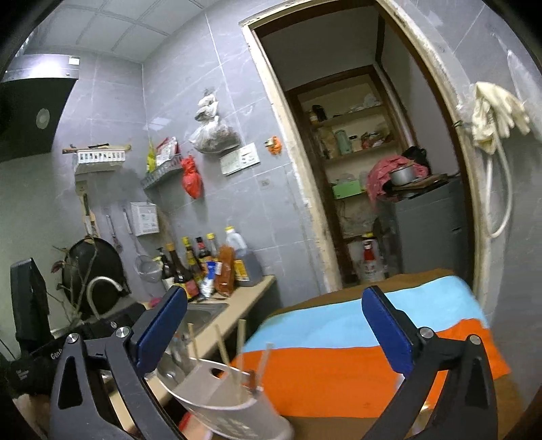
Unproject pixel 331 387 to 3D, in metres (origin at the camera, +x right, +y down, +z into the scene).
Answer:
(0.094, 0.253, 0.250)

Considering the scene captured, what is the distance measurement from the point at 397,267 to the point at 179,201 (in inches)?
54.06

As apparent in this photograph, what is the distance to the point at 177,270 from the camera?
0.811 m

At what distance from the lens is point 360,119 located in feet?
5.687

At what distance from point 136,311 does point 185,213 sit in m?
0.915

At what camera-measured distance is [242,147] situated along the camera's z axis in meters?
0.788

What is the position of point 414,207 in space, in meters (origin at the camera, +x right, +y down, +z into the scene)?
(0.745, -0.108, 0.910)

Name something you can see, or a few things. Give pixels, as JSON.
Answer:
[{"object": "black box", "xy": [41, 359]}]

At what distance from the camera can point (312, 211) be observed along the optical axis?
2.522ft

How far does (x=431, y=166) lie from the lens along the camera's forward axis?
1.240 m

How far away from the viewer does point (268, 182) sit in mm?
794

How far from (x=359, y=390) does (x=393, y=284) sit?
29.6cm

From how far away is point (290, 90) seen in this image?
177.1cm

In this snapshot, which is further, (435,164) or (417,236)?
(435,164)

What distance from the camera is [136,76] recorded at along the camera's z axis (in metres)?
0.871

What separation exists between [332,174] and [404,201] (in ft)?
3.648

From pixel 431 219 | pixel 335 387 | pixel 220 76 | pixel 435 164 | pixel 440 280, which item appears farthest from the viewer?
pixel 435 164

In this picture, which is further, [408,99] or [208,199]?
[408,99]
